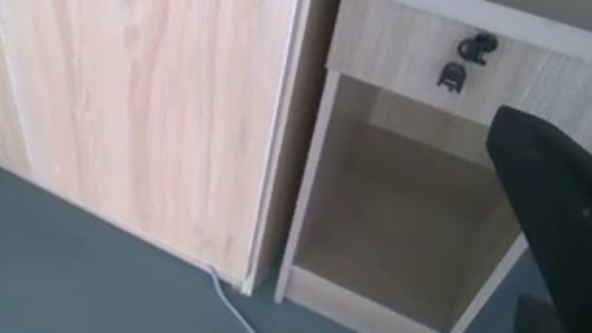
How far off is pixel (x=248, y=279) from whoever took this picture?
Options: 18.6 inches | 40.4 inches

40.4 inches

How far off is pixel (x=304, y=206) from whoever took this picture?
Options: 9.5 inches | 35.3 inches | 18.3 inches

35.3 inches

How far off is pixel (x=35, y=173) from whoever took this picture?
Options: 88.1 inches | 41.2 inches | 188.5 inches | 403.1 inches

41.2 inches

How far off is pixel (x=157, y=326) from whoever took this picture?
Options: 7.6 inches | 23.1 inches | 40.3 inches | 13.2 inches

40.3 inches

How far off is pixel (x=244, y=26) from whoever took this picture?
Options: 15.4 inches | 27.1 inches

27.1 inches

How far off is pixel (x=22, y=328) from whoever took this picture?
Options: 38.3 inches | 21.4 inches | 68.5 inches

38.3 inches

